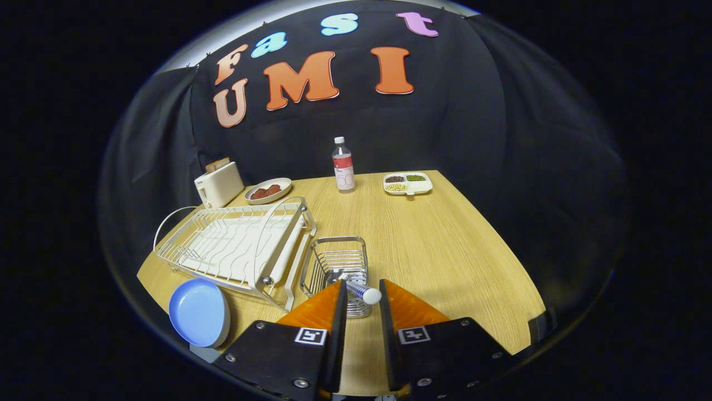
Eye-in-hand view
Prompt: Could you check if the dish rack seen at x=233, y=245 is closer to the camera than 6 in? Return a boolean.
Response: false

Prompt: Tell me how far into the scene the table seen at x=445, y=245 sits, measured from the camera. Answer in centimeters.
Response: Somewhere near 31.8 cm.

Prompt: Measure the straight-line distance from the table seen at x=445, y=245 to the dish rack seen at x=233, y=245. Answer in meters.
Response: About 0.467 m, straight-line.

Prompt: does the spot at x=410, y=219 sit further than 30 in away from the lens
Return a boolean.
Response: false

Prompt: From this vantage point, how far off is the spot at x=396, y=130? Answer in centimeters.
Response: It's 64.1 cm away.

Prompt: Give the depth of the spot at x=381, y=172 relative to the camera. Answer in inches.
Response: That's 26.9 in.

